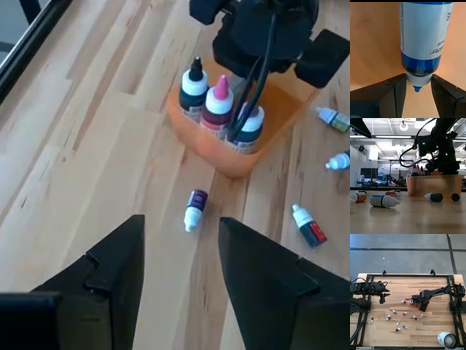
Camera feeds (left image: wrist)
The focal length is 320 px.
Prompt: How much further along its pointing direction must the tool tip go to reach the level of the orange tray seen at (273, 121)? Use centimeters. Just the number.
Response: 32.9

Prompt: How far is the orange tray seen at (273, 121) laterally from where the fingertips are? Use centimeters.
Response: right 14.4

